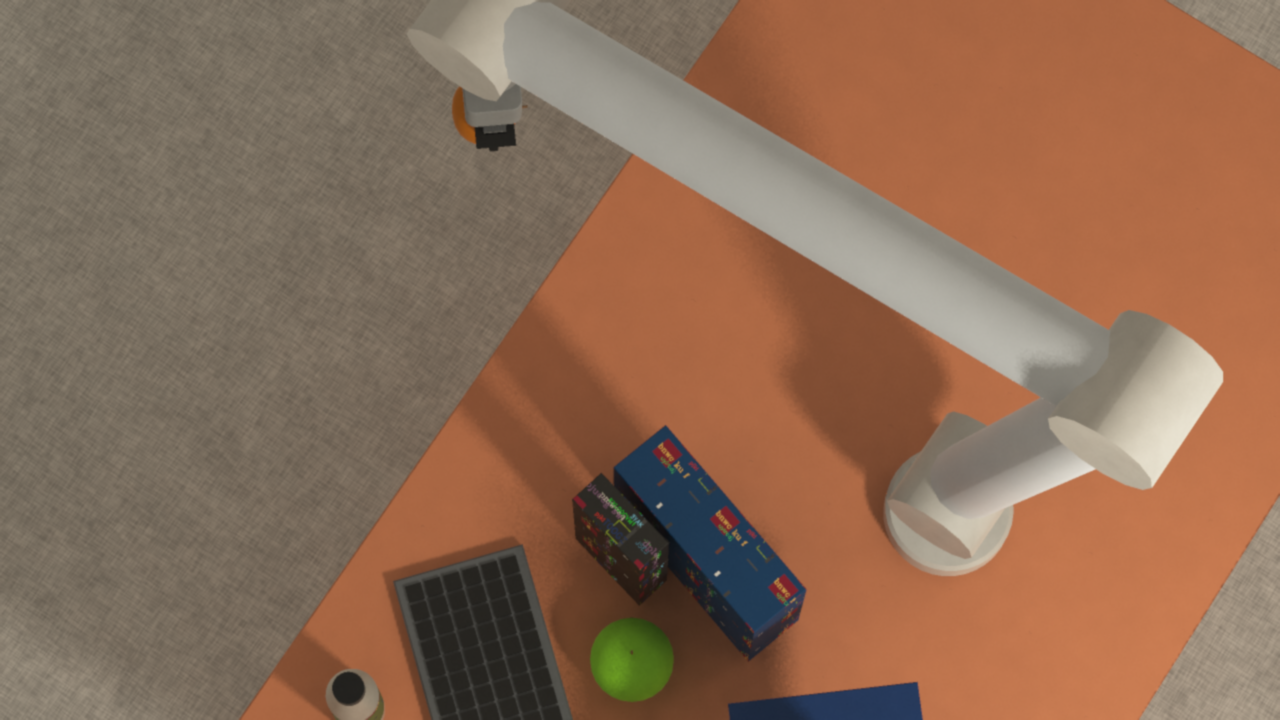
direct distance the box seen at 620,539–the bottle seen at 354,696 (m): 0.28
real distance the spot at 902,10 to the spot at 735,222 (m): 0.28
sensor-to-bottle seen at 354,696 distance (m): 3.09
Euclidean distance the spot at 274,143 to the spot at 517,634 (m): 1.00
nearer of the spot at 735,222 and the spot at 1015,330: spot at 1015,330
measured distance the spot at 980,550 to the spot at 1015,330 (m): 0.68
